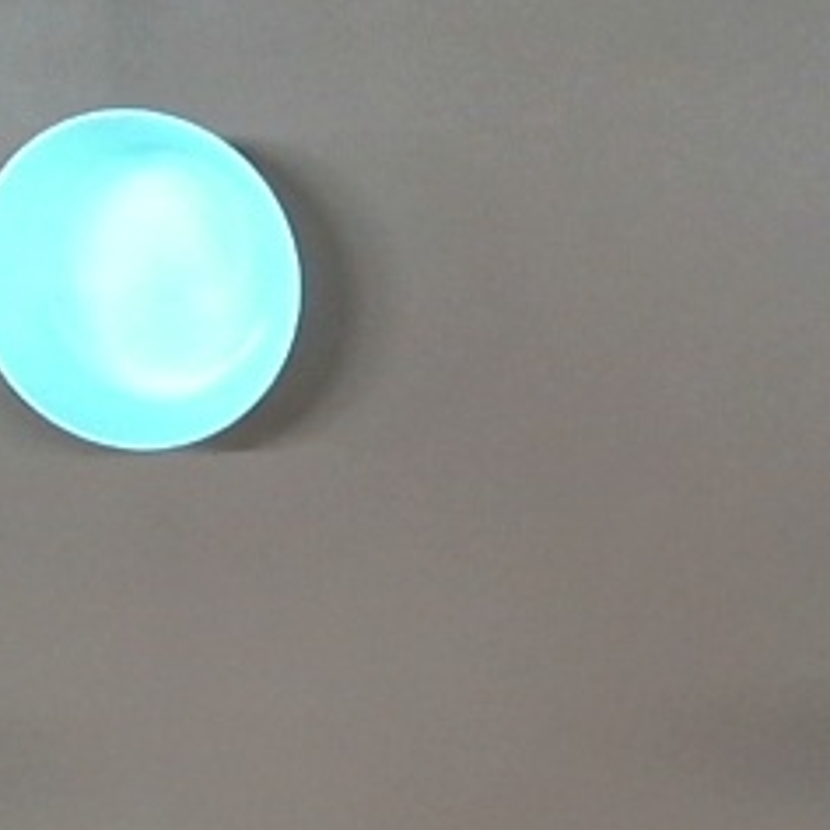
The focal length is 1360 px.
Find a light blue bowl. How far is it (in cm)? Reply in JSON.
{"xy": [138, 285], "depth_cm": 52.6}
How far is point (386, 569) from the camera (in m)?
0.556
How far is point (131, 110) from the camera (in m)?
0.511
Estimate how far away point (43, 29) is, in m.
0.503
